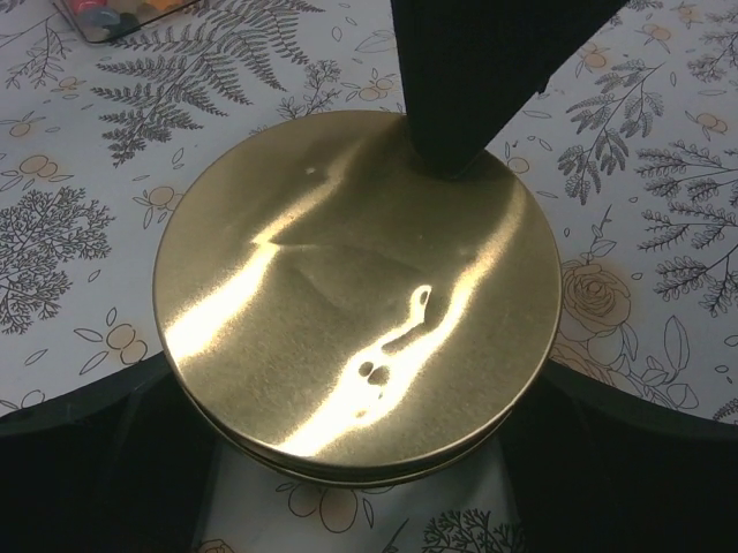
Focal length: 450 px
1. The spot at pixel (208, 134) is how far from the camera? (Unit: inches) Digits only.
7.8
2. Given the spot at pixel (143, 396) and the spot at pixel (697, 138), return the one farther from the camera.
spot at pixel (697, 138)
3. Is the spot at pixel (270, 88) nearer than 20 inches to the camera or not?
yes
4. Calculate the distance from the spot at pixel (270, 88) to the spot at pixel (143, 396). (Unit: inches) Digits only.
6.7
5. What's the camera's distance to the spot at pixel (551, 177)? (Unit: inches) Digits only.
7.5
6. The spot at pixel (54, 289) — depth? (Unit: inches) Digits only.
6.4
